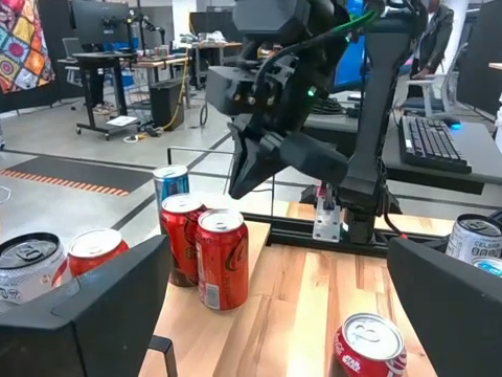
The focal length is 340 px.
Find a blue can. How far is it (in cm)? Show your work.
Location: (170, 176)
Edges: (156, 191), (188, 186)
Size in the image = √((188 - 156)² + (191 - 186)²) = 32 px
Real size ≈ 4.8 cm
Distance from the camera = focal length · real size / size in the image = 340 · 4.8 / 32 = 51.0 cm
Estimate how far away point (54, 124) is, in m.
4.658
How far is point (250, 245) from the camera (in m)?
0.578
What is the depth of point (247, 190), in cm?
37.0
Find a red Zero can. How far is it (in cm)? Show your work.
Location: (370, 354)
Edges: (334, 345), (403, 345)
Size in the image = 403 - 334 = 69 px
Real size ≈ 6.0 cm
Distance from the camera = focal length · real size / size in the image = 340 · 6.0 / 69 = 29.6 cm
